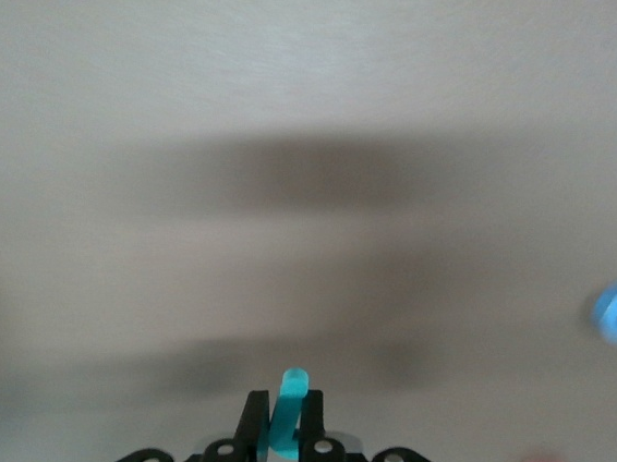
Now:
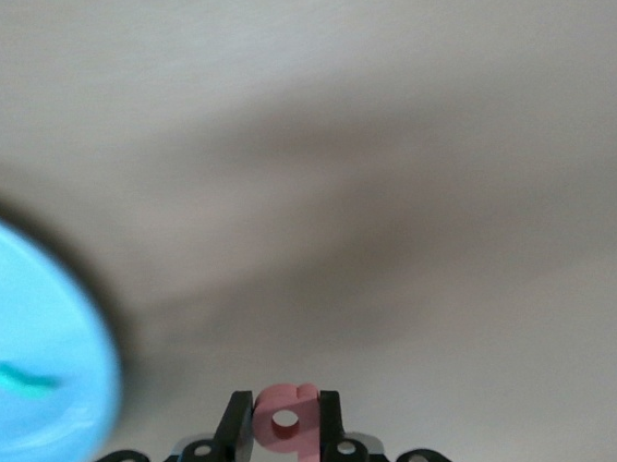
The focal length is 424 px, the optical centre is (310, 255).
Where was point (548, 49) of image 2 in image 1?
[512, 201]
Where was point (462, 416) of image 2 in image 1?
out of view
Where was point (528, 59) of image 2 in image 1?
[488, 205]
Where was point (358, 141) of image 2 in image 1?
[283, 244]
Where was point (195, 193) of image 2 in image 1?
[86, 255]
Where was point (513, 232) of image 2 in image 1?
[438, 379]
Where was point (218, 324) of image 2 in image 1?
[86, 400]
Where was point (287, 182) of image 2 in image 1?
[194, 269]
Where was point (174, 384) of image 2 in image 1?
[21, 454]
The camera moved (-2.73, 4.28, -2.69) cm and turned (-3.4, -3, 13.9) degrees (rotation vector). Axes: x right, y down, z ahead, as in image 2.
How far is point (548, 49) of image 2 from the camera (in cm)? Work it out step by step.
Match in image 1: (512, 201)
Lens distortion: small
Without the rotation = (512, 201) rotated by (3.4, 3, -13.9) degrees = (520, 122)
Shift in y = 122 - 49 = 73 px
Pixels from centre = 122 - 255 = -133 px
Depth = (focal length * move down - pixels from centre * move ahead) / shift = (424 * 4.28 - (-133) * (-2.69)) / 73 = (1814.72 - 357.77) / 73 = 1456.95 / 73 = 20.0 cm
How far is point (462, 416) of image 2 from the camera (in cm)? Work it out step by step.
Match in image 1: out of view, so can't triangulate
Estimated depth: about 27.7 cm
